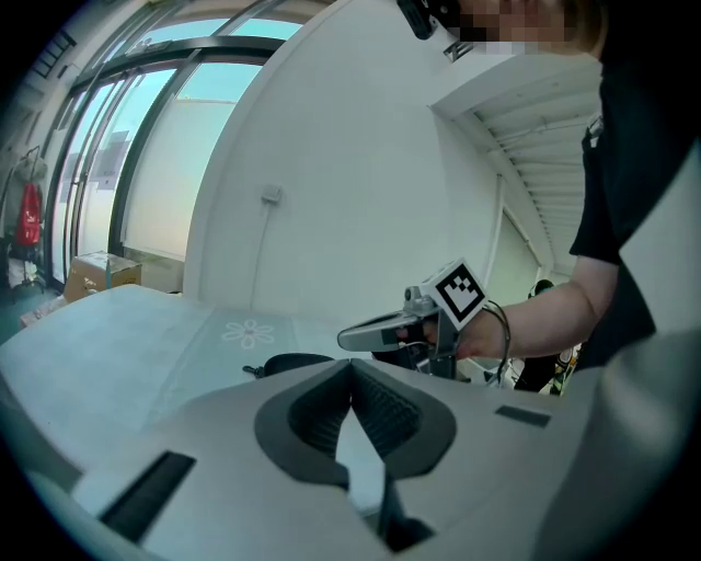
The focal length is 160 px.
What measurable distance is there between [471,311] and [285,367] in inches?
13.99

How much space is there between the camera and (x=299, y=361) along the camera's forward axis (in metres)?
0.338

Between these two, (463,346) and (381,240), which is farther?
(381,240)

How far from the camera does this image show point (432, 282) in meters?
0.173

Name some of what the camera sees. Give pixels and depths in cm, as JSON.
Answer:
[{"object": "case", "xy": [289, 362], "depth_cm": 33.0}]

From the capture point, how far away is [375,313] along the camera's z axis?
105.4 centimetres

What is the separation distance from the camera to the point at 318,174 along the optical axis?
774 millimetres

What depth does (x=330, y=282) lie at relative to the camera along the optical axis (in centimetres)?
91.0

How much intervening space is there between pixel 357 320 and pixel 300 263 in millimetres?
491

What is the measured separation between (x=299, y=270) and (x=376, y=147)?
86.0cm

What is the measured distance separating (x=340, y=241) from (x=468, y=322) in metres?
0.786

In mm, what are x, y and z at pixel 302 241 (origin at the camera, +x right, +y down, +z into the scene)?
(-250, -196, 820)

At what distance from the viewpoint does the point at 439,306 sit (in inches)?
6.58

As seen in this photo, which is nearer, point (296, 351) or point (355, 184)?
point (296, 351)

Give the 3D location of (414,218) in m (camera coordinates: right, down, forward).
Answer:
(0.416, -0.403, 1.016)

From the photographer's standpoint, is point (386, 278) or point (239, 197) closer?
point (239, 197)

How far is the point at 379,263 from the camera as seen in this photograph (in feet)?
3.247

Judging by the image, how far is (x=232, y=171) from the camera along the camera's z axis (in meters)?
0.628
